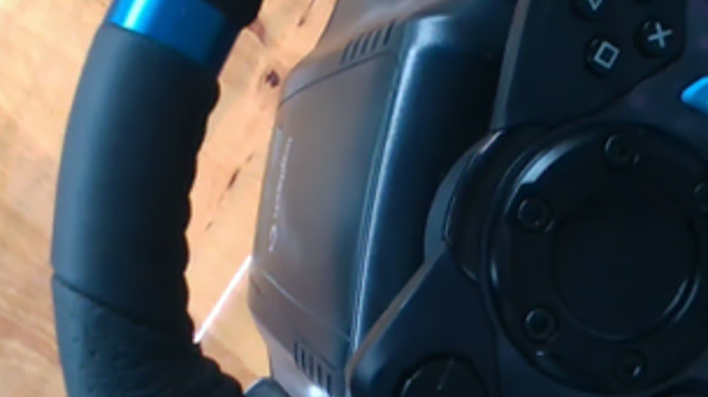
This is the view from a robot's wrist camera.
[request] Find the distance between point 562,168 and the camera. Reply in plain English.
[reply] Measured from the camera, point 562,168 is 0.246 m away.
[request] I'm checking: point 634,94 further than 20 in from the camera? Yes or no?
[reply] no
